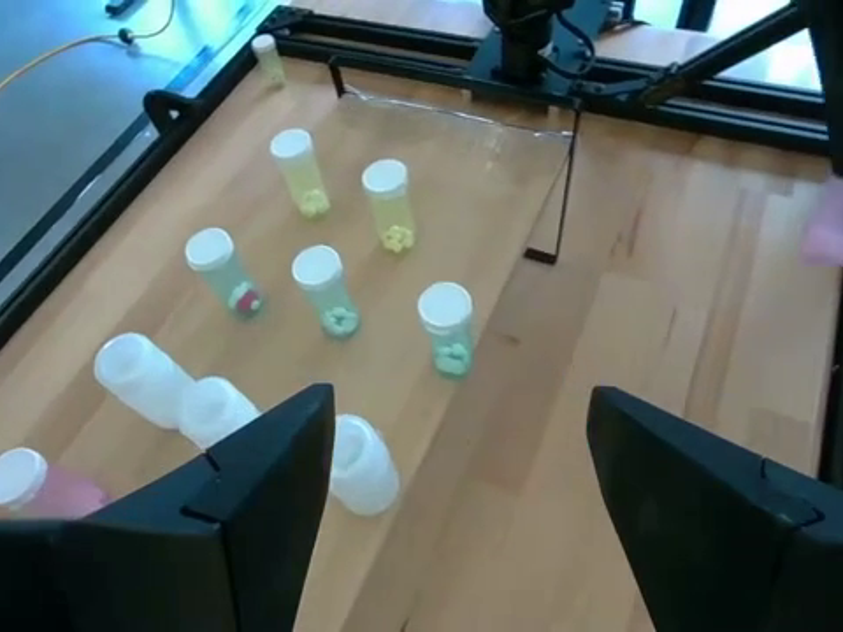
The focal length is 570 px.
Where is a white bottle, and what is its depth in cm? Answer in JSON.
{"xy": [218, 409], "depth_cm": 27.1}
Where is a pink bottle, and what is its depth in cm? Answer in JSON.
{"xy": [27, 485], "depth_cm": 26.0}
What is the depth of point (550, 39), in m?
0.625
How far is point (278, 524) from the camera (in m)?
0.076
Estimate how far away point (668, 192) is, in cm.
56.4
